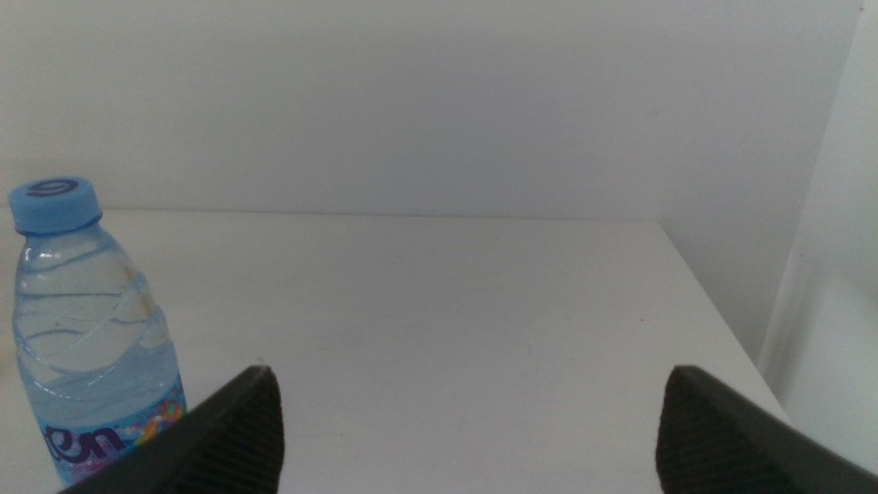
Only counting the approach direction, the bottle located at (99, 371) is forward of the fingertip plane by 13.6 cm.
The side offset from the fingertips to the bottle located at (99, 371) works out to 15.5 cm to the left.
